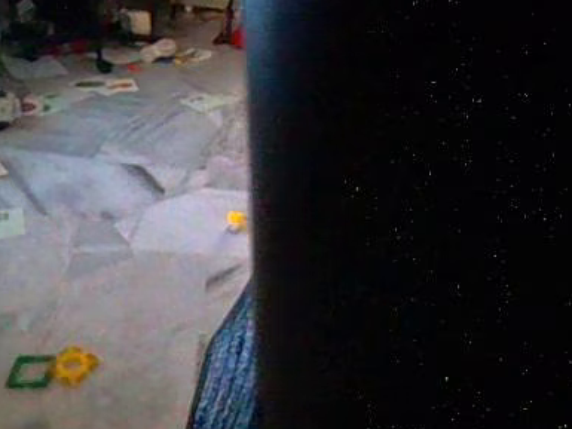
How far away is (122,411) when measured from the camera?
1043mm

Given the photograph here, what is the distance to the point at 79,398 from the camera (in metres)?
1.063

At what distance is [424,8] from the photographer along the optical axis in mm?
53

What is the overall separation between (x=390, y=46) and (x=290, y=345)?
0.098 feet

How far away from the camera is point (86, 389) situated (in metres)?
1.079

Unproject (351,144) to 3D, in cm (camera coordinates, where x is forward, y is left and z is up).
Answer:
(5.6, -0.6, 0.7)

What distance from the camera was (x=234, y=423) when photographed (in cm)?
6.8

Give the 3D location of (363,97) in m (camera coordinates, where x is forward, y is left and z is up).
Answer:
(0.055, -0.007, 0.011)

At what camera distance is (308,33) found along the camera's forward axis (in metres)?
0.054

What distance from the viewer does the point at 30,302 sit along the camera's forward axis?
125.2cm

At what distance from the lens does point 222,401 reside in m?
0.073

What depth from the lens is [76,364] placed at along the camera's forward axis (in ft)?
3.688

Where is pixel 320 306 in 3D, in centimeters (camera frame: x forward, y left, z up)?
(5.9, -0.3, -0.9)
